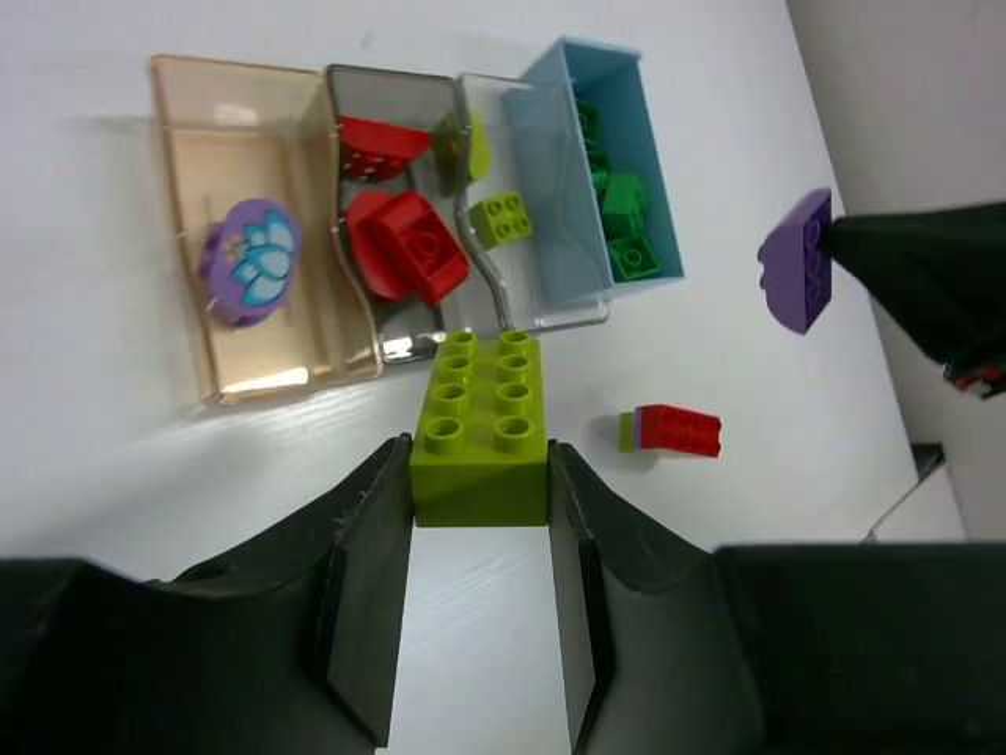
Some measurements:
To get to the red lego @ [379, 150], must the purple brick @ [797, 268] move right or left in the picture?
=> left
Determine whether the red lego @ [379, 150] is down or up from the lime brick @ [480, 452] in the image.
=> up
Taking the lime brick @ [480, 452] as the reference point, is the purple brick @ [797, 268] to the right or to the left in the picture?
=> right
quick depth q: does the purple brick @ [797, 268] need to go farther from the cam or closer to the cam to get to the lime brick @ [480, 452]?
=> closer
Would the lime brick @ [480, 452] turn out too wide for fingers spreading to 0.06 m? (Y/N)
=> N
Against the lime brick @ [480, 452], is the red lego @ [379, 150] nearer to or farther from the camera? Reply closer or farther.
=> farther
